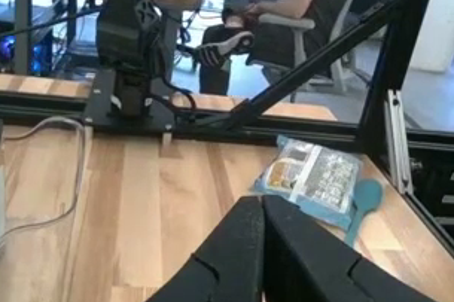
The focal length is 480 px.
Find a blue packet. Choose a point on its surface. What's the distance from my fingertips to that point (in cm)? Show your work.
Where the fingertips would meet: at (266, 214), depth ≈ 11.0 cm
Blue packet: at (313, 171), depth ≈ 57.3 cm
Forward = object depth − fingertip depth = 57.3 − 11.0 = 46.3 cm
Right of the fingertips ≈ 9.8 cm
Down from the fingertips ≈ 3.1 cm
Distance = √(forward² + right² + down²) = √(46.3² + 9.8² + 3.1²) = 47.4 cm
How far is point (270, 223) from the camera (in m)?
0.09
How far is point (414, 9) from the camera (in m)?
0.65
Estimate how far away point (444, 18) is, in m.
3.76
